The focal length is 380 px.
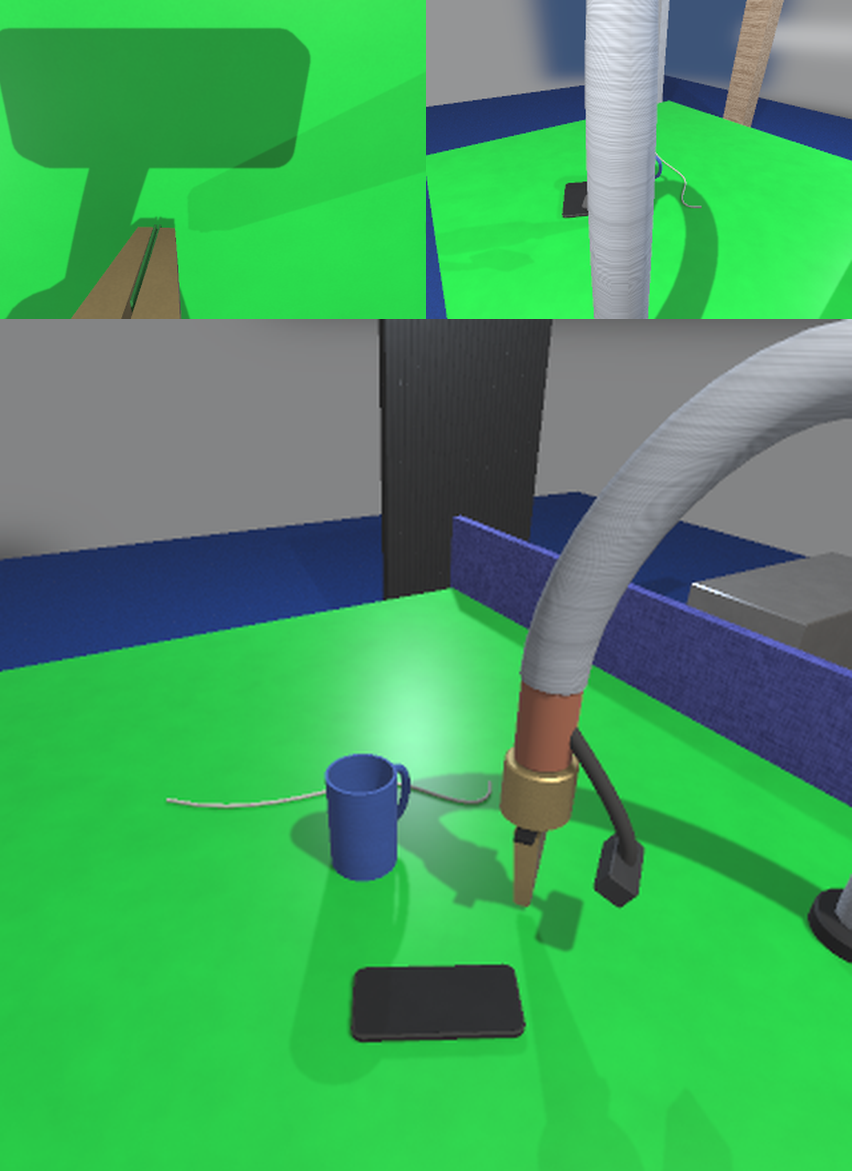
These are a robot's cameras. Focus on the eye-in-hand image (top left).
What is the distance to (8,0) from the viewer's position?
83 millimetres

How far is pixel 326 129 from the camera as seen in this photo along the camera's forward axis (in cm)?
9.4

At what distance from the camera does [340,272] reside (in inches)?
4.67

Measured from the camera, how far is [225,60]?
0.087m

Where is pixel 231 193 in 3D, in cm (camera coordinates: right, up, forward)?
(0.5, -0.9, 10.5)

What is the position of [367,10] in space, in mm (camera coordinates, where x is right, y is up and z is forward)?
(33, 32, 80)

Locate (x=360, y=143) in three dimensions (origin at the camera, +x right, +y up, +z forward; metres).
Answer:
(0.038, 0.004, 0.096)

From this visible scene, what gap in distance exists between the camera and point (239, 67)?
88 mm

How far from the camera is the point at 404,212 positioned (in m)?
0.106

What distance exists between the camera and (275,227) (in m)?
0.111

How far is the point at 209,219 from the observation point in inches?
4.33

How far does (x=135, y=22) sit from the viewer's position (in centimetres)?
8.4
